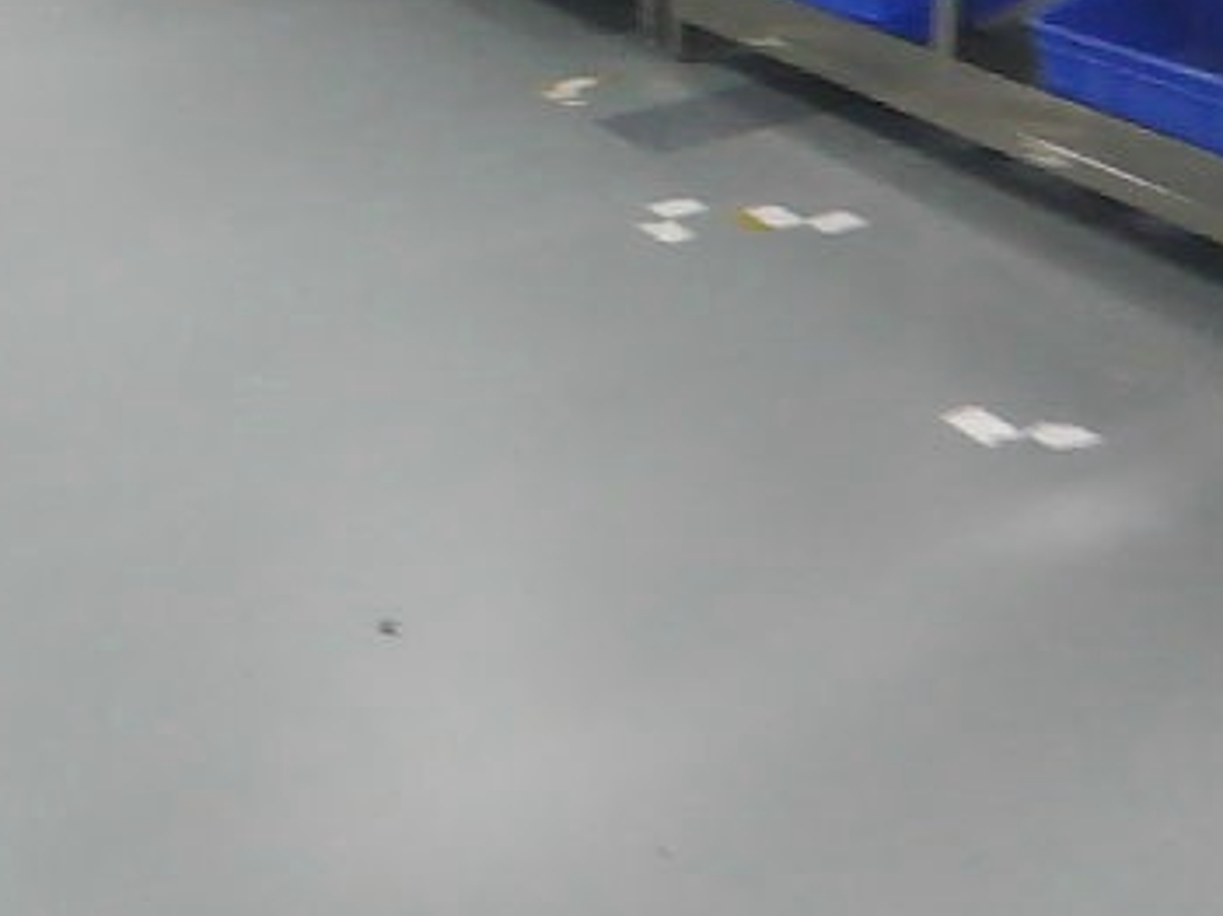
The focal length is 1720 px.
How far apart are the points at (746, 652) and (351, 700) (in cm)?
34.8
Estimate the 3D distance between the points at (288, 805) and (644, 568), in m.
0.426
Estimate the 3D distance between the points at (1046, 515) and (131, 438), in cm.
95.8
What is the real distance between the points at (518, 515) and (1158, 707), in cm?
63.3
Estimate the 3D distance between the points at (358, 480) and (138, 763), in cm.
45.8
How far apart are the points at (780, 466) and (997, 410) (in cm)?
26.7
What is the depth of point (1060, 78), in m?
2.077
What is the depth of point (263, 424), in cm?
191.3
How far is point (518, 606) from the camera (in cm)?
159.4
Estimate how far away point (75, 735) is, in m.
1.435
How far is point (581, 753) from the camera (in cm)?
139.8
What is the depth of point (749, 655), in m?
1.511
